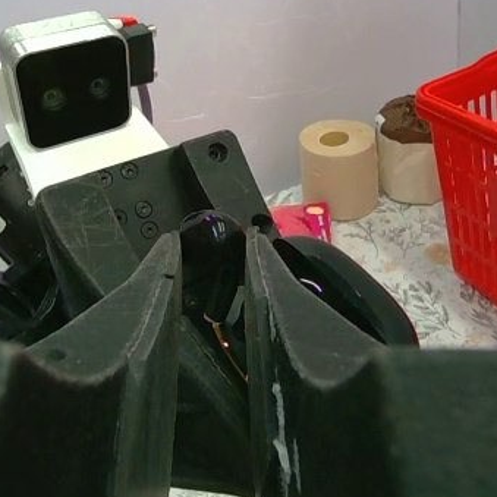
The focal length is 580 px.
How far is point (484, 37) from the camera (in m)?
0.90
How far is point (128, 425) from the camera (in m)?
0.06
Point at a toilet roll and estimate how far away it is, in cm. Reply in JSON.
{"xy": [339, 148], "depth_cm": 76.6}
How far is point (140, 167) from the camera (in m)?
0.21
